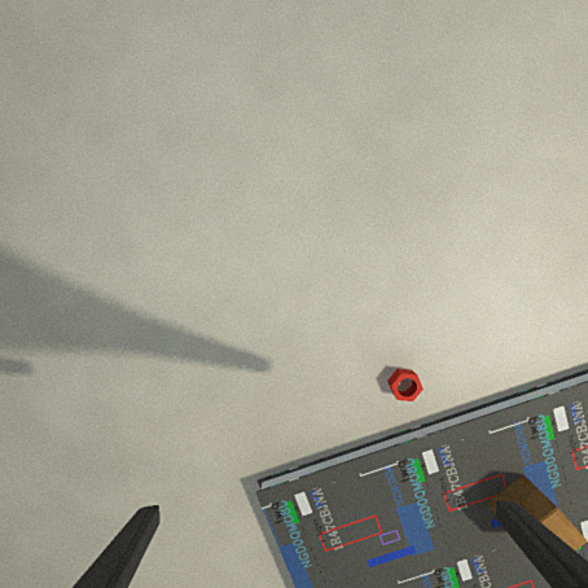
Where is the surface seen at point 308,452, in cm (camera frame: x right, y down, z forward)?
(0.7, 7.8, 16.7)

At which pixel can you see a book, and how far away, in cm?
(437, 544), 16.4 cm

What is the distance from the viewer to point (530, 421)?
157 millimetres

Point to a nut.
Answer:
(411,390)

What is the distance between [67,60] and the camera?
5.67 inches

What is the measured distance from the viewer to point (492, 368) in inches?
6.41

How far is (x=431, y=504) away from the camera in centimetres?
16.1

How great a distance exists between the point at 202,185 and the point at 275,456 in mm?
129

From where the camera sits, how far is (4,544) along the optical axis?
17.1 cm

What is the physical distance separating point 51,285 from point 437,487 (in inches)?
7.79

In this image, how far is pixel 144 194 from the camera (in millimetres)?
151

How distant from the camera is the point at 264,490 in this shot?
159mm

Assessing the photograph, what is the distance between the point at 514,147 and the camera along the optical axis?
0.15 m

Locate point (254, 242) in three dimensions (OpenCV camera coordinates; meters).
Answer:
(-0.017, -0.022, 0.154)

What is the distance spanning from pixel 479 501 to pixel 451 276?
108mm

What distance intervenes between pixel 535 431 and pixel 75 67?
0.822 ft

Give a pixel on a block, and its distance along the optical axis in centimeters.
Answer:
[540,509], 14.2 centimeters
